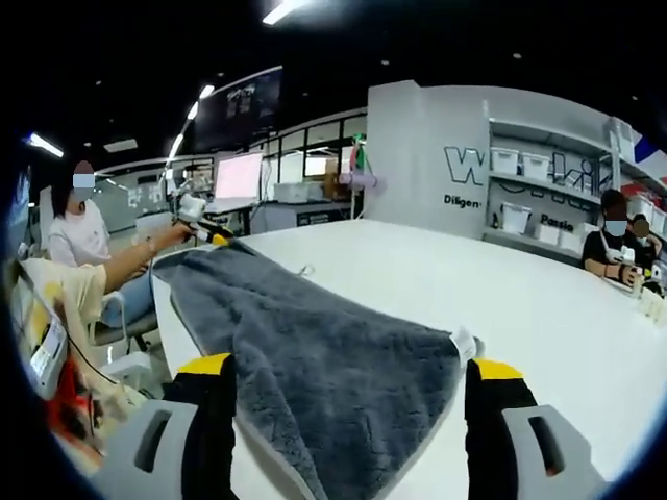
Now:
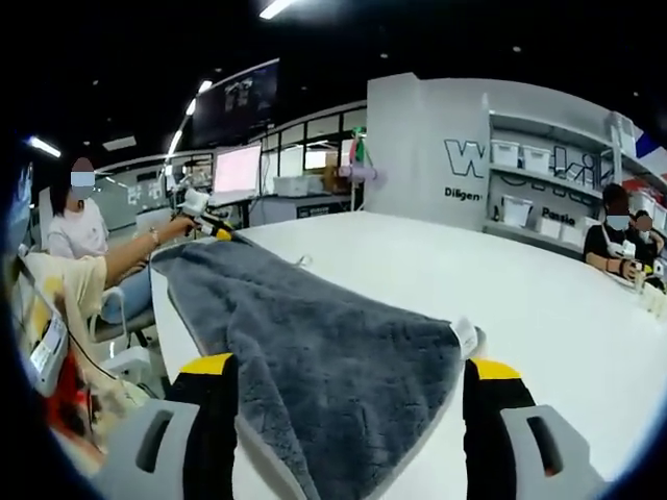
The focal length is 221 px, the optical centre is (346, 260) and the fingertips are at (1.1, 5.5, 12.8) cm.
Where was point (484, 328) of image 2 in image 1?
[483, 338]
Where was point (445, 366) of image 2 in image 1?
[445, 375]
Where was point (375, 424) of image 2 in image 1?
[379, 431]
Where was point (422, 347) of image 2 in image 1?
[423, 357]
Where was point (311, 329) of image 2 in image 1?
[315, 340]
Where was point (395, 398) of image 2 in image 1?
[397, 406]
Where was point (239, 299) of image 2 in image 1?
[243, 309]
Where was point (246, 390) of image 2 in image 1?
[255, 399]
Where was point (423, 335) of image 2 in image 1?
[424, 346]
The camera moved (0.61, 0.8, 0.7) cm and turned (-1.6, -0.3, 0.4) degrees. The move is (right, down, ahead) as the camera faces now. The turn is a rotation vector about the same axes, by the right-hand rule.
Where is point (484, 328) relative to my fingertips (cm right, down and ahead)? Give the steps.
Same point in image 1: (483, 338)
Lens distortion: too large to triangulate
Depth ≈ 26.6 cm
Right of the camera ≈ 20.0 cm
Down from the camera ≈ 9.9 cm
From the fingertips = (right, down, depth) − fingertips = (20.0, 9.9, 26.6) − (1.1, 5.5, 12.8) = (18.9, 4.4, 13.8) cm
Between the fingers? no
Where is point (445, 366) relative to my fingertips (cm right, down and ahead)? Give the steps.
Same point in image 1: (445, 375)
Lens distortion: too large to triangulate
Depth ≈ 18.8 cm
Right of the camera ≈ 9.9 cm
Down from the camera ≈ 10.6 cm
From the fingertips = (right, down, depth) − fingertips = (9.9, 10.6, 18.8) − (1.1, 5.5, 12.8) = (8.8, 5.1, 6.0) cm
Between the fingers? no
